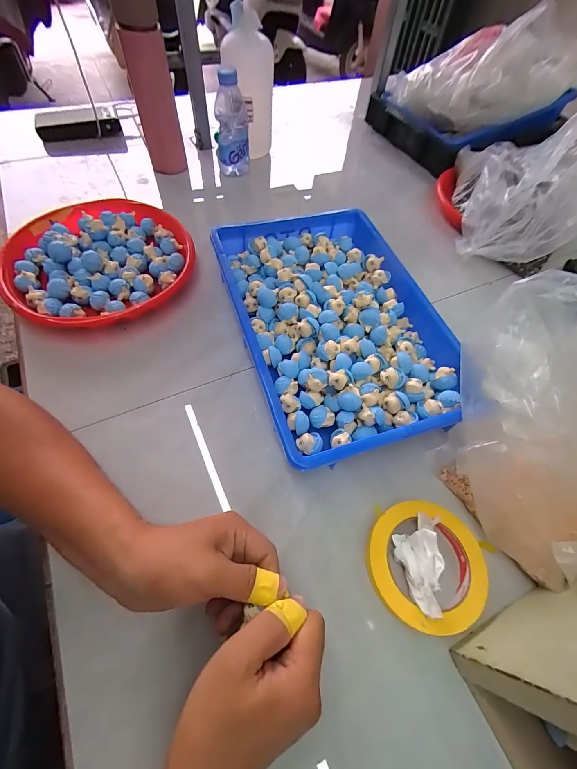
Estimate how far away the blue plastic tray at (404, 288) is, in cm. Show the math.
Opposite edges: (305, 216), (386, 446)
True span ~ 33.1 cm
Span in pixels = sqrt((386 - 305)**2 + (446 - 216)**2) = 244 px
Focal length ~ 320 px
Distance from the camera = focal length * true span / span in pixels = 320 * 33.1 / 244 = 43.4 cm
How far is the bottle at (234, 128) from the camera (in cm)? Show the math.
Opposite edges: (230, 67), (233, 177)
True span ~ 20.1 cm
Span in pixels = sqrt((233 - 230)**2 + (177 - 67)**2) = 110 px
Distance from the camera = focal length * true span / span in pixels = 320 * 20.1 / 110 = 58.5 cm
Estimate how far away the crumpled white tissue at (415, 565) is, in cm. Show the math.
Opposite edges: (419, 512), (432, 619)
True span ~ 10.3 cm
Span in pixels = sqrt((432 - 419)**2 + (619 - 512)**2) = 108 px
Distance from the camera = focal length * true span / span in pixels = 320 * 10.3 / 108 = 30.5 cm
